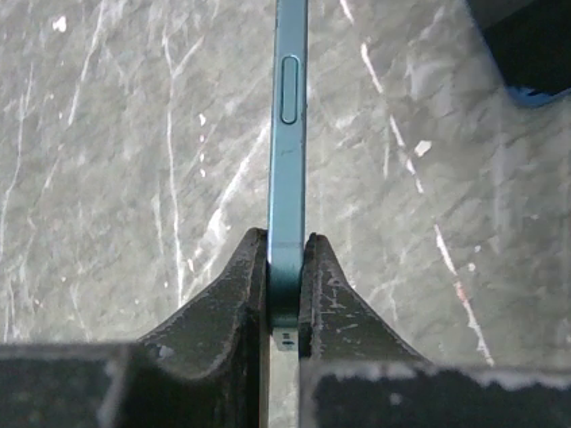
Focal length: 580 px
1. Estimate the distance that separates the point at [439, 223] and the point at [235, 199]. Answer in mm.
They're about 112 millimetres apart.
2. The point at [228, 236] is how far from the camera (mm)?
The depth is 323 millimetres.
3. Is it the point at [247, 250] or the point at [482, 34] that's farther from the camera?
Farther: the point at [482, 34]
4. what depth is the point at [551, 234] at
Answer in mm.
Depth: 250 millimetres.
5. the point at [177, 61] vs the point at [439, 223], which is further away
It's the point at [177, 61].
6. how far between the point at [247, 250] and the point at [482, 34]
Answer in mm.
I get 188 millimetres.
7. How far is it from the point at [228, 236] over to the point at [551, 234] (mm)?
That's roughly 164 millimetres.
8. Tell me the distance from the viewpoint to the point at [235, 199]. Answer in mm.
Its depth is about 321 millimetres.
